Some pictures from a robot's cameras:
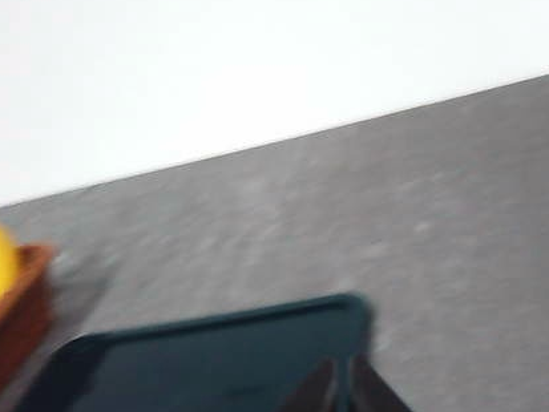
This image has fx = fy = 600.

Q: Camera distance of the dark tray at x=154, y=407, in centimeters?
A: around 41.3 centimeters
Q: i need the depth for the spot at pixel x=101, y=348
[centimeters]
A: around 50.0 centimeters
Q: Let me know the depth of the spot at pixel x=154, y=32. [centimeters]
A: around 74.4 centimeters
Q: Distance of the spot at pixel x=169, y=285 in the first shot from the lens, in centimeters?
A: around 55.5 centimeters
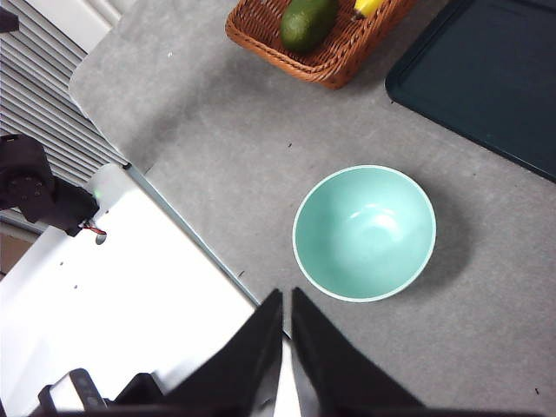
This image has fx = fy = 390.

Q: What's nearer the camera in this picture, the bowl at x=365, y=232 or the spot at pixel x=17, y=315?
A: the bowl at x=365, y=232
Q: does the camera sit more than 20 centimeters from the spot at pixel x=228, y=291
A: yes
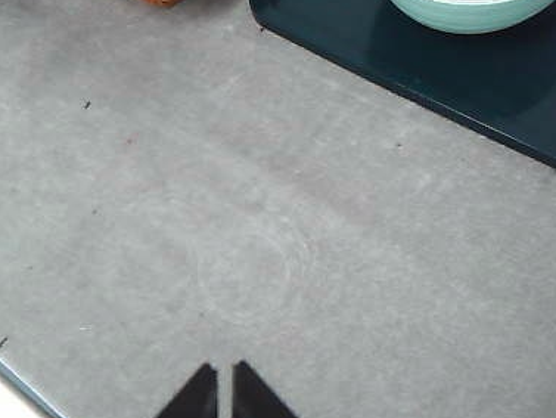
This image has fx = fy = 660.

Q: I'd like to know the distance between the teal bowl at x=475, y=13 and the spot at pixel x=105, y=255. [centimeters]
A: around 23.4 centimeters
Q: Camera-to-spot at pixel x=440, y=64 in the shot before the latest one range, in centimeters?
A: around 41.3 centimeters
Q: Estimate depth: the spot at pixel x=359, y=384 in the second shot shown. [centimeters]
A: around 7.2 centimeters
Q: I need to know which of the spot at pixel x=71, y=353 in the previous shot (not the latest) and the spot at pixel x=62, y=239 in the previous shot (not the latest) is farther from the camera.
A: the spot at pixel x=62, y=239 in the previous shot (not the latest)
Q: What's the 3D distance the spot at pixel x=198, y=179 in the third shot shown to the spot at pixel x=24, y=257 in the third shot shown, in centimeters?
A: around 11.4 centimeters
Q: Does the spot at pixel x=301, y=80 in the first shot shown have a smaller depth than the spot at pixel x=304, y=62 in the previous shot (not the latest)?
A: no
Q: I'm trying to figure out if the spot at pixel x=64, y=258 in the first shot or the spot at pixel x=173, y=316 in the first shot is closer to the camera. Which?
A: the spot at pixel x=173, y=316 in the first shot
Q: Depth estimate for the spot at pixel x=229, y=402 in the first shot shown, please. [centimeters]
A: around 38.9 centimeters
